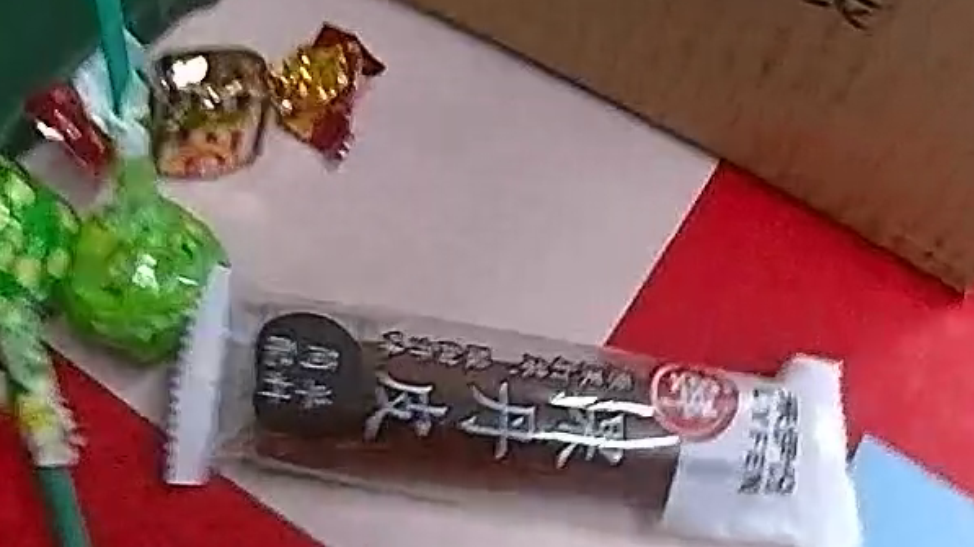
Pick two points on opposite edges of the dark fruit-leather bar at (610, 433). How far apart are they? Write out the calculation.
Real size ≈ 10.5 cm
Edge pixels: (175, 371), (847, 467)
Size in pixels = √((847 - 175)² + (467 - 371)²) = 679 px
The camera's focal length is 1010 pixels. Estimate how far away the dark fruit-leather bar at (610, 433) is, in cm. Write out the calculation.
Distance = focal length × real size / size in pixels = 1010 × 10.5 / 679 = 15.6 cm
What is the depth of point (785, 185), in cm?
18.0
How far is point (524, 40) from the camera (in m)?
0.185
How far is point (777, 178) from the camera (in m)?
0.180
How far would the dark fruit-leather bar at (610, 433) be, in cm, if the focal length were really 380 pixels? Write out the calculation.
Distance = focal length × real size / size in pixels = 380 × 10.5 / 679 = 5.9 cm
